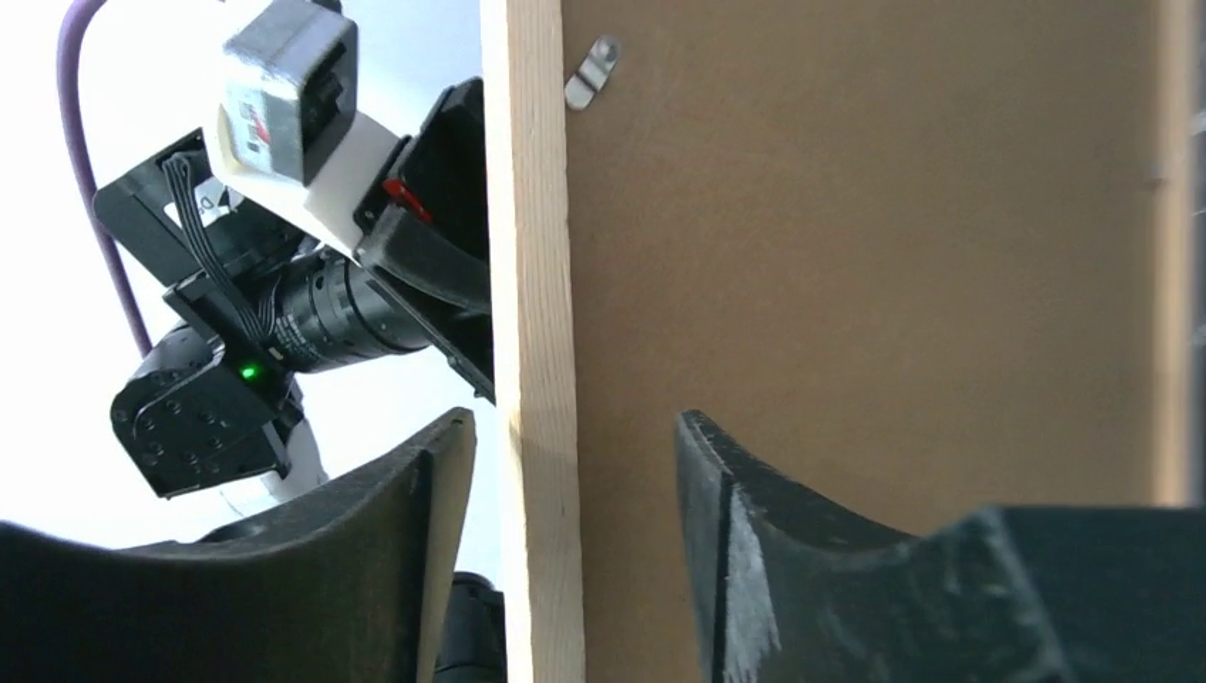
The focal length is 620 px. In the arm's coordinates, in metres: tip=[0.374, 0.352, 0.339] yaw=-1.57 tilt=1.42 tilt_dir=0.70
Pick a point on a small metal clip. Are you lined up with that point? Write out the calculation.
Small metal clip: pixel (588, 81)
Spot straight below the gripper: (606, 419)
Offset right in the image ~ -0.003 m
Offset up in the image ~ 0.084 m
Image right, in the arm's axes = (cos(yaw), sin(yaw)) = (cos(-1.57), sin(-1.57)) = (0.001, -1.000)
Image up, in the arm's axes = (-sin(yaw), cos(yaw)) = (1.000, 0.001)
Move = offset right * image right + offset up * image up = -0.003 * (0.001, -1.000) + 0.084 * (1.000, 0.001) = (0.084, 0.003) m
Target = tip + move = (0.374, 0.352) + (0.084, 0.003) = (0.458, 0.355) m
Length of the move = sqrt(0.084**2 + 0.003**2) = 0.084 m
Lined up (within 0.02 m)? 0.084 >= 0.02, so no
